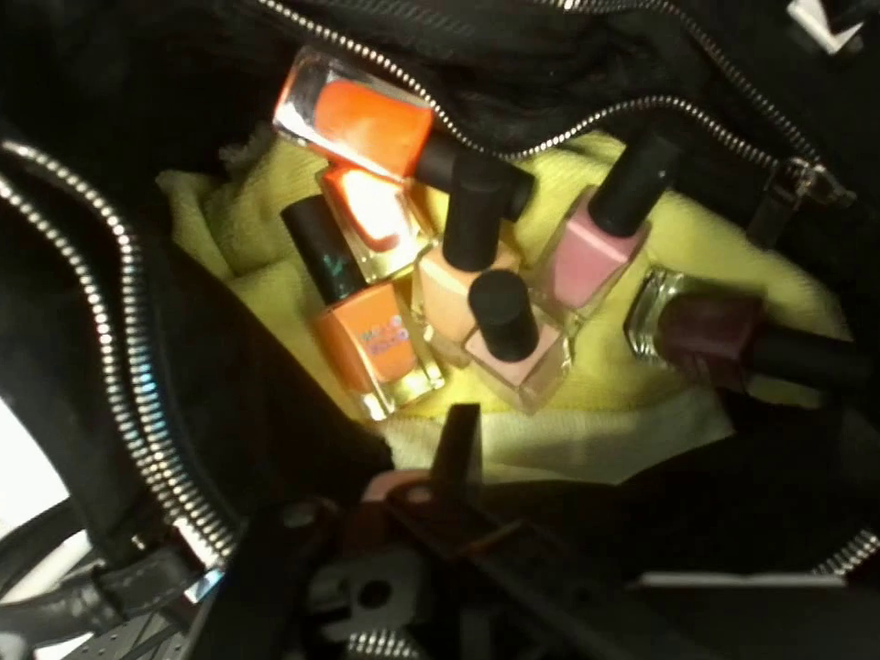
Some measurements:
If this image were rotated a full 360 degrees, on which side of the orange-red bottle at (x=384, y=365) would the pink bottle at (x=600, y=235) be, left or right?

right

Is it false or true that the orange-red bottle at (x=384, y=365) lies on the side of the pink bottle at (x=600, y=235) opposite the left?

false

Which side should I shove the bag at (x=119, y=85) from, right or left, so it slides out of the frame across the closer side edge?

right

